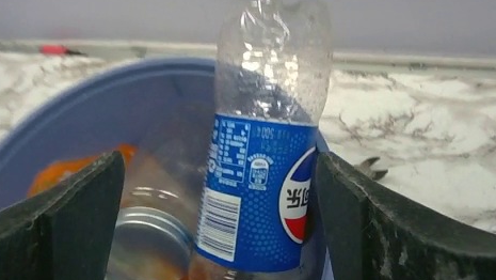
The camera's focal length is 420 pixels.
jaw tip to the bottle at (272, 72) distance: 0.07 m
